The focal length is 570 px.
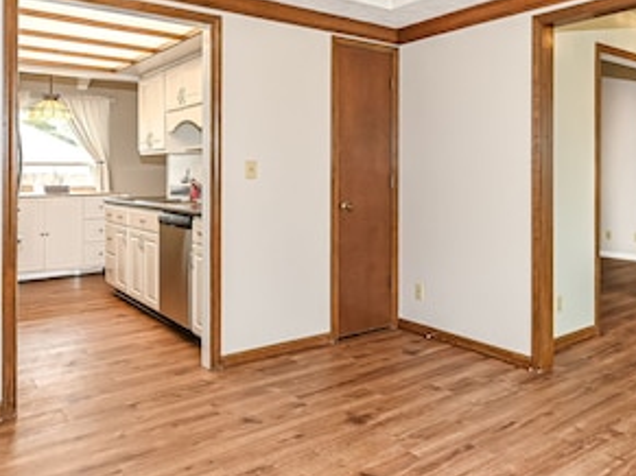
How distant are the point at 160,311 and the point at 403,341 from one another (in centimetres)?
203

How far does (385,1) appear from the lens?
3.80 metres

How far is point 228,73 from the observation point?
12.3 ft

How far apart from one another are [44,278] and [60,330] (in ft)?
8.31

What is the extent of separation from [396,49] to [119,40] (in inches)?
104

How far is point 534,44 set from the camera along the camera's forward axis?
132 inches

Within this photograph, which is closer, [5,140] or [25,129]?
[5,140]

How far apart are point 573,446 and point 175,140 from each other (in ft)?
16.5

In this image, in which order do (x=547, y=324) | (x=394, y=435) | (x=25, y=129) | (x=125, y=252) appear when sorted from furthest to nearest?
(x=25, y=129)
(x=125, y=252)
(x=547, y=324)
(x=394, y=435)

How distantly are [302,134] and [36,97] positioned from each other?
487 centimetres

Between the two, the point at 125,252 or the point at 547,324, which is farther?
the point at 125,252

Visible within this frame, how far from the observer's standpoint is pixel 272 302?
4114 millimetres

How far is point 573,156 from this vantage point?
13.2 feet

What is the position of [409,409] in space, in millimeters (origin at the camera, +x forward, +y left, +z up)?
(3150, -519, -897)

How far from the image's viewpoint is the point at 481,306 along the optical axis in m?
3.94

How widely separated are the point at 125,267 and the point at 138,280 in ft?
1.40

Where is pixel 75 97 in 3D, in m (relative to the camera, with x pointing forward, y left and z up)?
(7.64, 2.93, 1.81)

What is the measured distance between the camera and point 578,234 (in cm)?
406

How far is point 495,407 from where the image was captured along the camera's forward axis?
3101 millimetres

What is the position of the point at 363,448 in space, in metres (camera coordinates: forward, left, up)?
(2.77, -0.24, -0.95)

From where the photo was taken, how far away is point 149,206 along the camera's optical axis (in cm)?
545

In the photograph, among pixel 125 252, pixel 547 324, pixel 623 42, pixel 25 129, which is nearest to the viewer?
pixel 547 324

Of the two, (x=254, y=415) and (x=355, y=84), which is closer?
(x=254, y=415)
